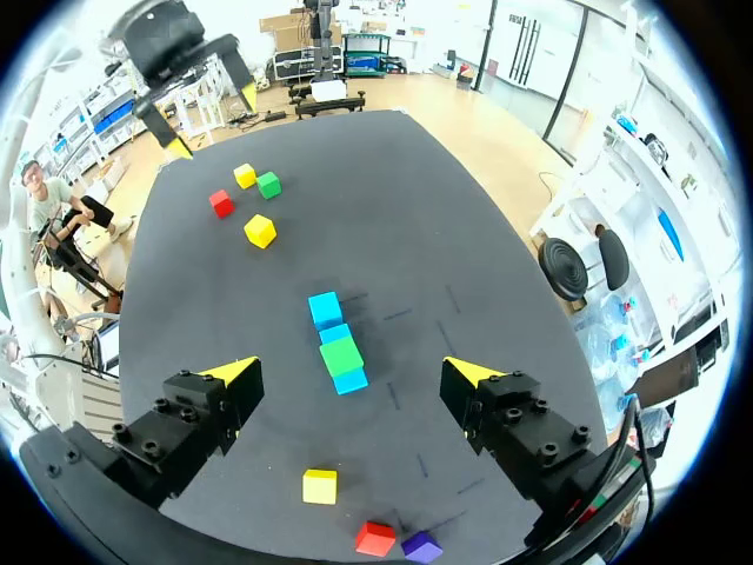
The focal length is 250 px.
Q1. Does the blue cubes come in narrower than 2 cm? Answer in JSON.
A1. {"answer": false}

Q2. Toward the blue cubes near [326, 308], how far does the green cube near [342, 354] need to go in each camera direction: left/right, up/down, forward/back? Answer in centimetres. Use signs: + is right and up and forward. Answer in JSON.
A2. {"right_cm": -2.0, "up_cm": 3.3, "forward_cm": 5.3}

